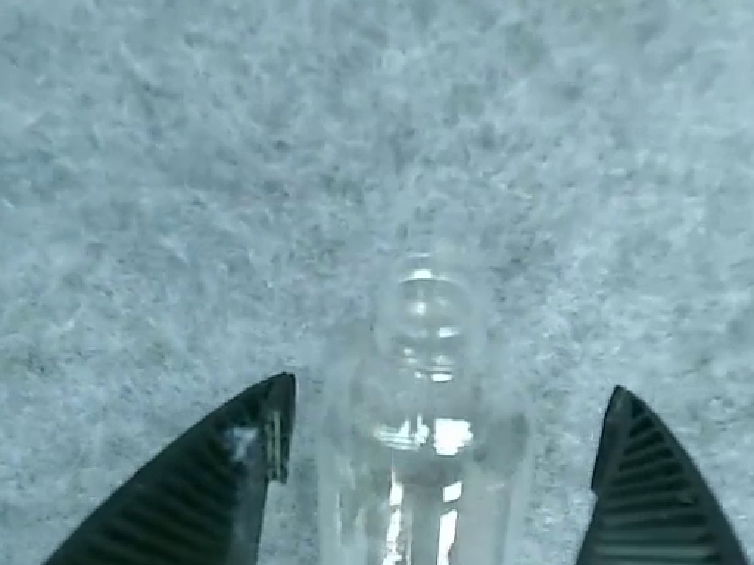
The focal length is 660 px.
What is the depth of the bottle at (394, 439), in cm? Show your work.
Actual size ≈ 4.8 cm
Opposite edges: (318, 439), (530, 439)
Size in the image = 530 − 318 = 212 px
Depth = focal length × actual size / size in the image = 660 × 4.8 / 212 = 14.9 cm
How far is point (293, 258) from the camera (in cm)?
13.2
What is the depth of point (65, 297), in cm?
14.1
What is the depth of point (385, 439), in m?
0.151
